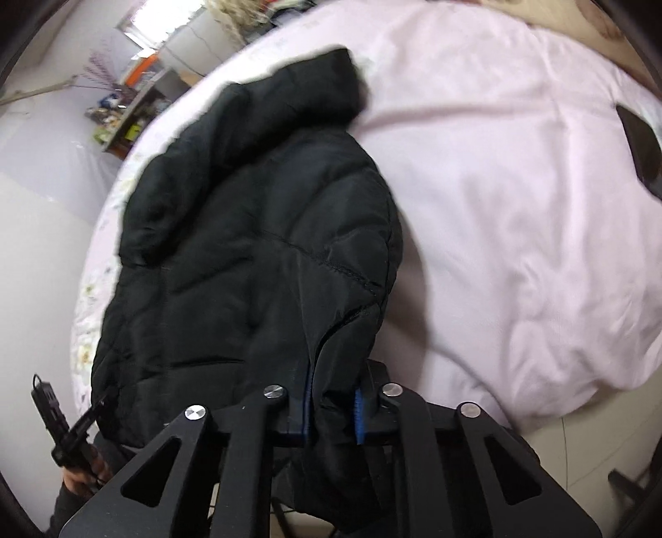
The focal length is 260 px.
(1) Report the depth value at the spot at (x=149, y=308). A rough figure will do. Tell me briefly.
Solution: It's roughly 23cm from the lens.
(2) Estimate the camera's range to the spot at (x=188, y=247). A rough figure will do. Tell me briefly.
Solution: The spot at (x=188, y=247) sits about 23cm away.
(3) Compare the depth of the spot at (x=253, y=365) and the spot at (x=536, y=204). Which is farther? Tell me briefly.
Solution: That would be the spot at (x=253, y=365).
(4) How far away does the spot at (x=282, y=116) sit from the point where this was shot? A rough figure will do. Tell me briefly.
Solution: That's 21cm.
(5) What distance separates the spot at (x=132, y=161) from the camera? A rough figure will do. Tell me briefly.
Solution: The camera is 70cm from the spot at (x=132, y=161).
(6) Estimate the camera's range to the spot at (x=206, y=146). A rough figure will do. Tell me briefly.
Solution: I'd estimate 23cm.
(7) Distance of the spot at (x=188, y=247) relative to the spot at (x=282, y=116)? A rough figure will do. Tell me briefly.
Solution: roughly 16cm
